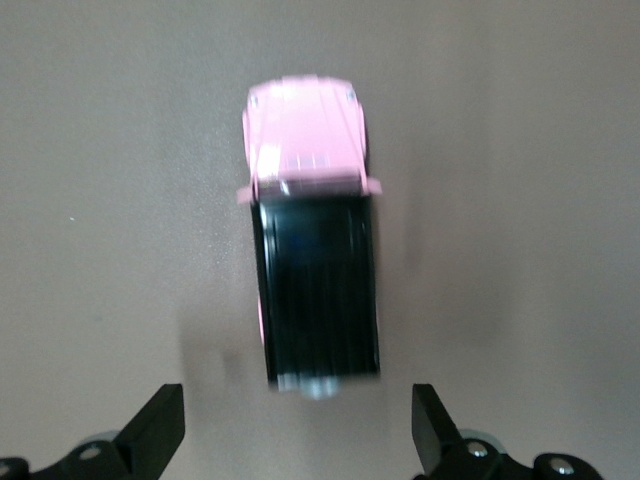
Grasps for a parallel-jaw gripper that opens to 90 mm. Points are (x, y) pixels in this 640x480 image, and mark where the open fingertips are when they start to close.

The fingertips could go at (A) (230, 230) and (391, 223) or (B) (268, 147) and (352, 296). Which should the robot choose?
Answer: A

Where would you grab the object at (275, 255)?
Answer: [[231, 232], [391, 223]]

